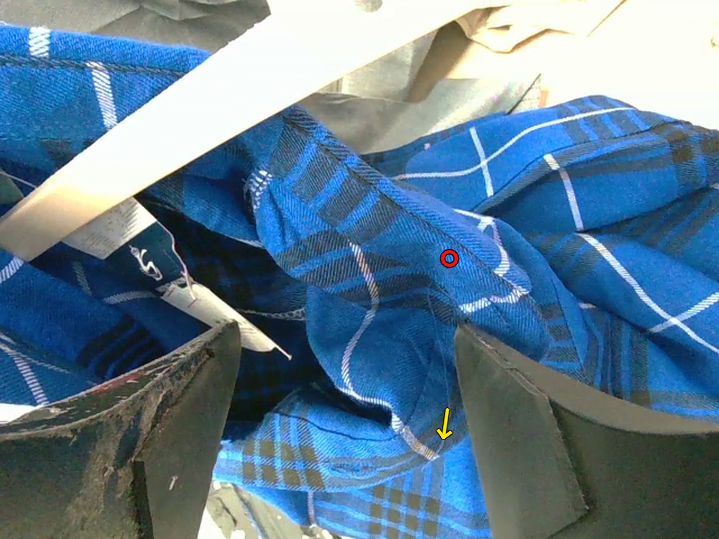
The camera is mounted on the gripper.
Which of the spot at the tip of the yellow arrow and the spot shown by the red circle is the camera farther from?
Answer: the spot at the tip of the yellow arrow
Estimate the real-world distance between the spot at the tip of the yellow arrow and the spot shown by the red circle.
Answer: about 0.064 m
